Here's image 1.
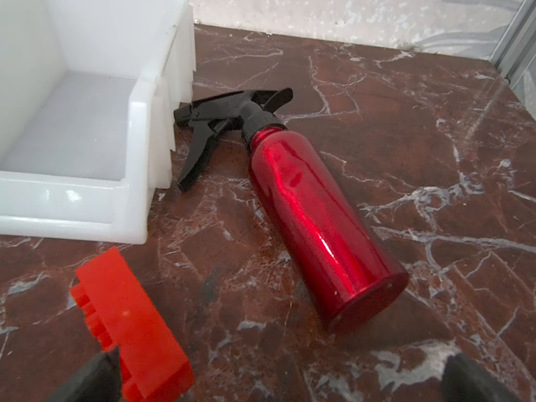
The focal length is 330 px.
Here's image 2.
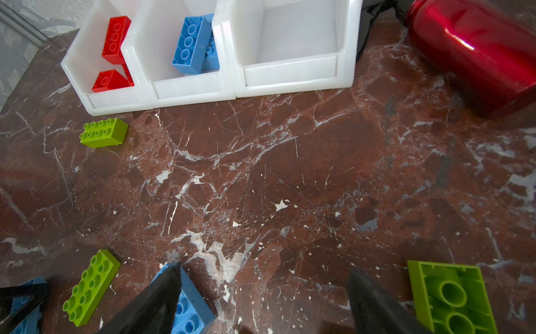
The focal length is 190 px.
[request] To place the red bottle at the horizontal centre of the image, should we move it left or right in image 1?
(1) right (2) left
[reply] (2)
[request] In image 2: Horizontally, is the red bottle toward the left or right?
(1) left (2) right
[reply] (2)
